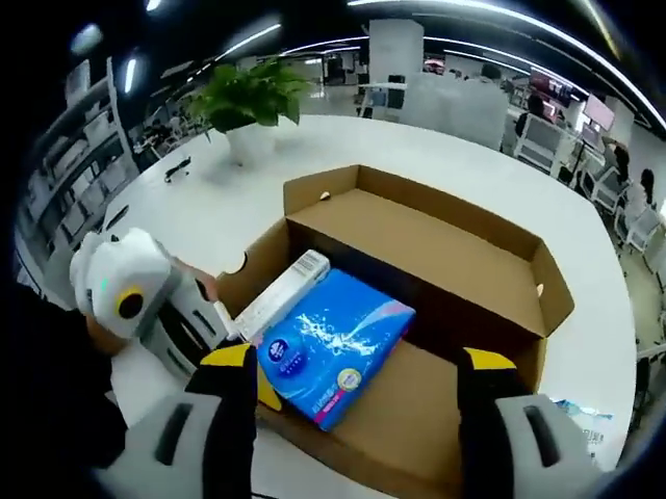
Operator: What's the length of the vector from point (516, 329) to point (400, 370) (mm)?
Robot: A straight line from point (516, 329) to point (400, 370) would be 124 millimeters long.
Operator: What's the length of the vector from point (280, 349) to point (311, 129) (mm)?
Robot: A straight line from point (280, 349) to point (311, 129) would be 818 millimeters long.
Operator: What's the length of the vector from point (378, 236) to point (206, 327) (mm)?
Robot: A straight line from point (378, 236) to point (206, 327) would be 184 millimeters long.
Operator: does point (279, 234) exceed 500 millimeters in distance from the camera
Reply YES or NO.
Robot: NO
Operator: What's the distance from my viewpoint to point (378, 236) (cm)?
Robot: Seen from the camera, point (378, 236) lies at a depth of 22.8 centimeters.
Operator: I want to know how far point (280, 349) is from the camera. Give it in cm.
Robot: In this image, the depth of point (280, 349) is roughly 17.3 centimeters.
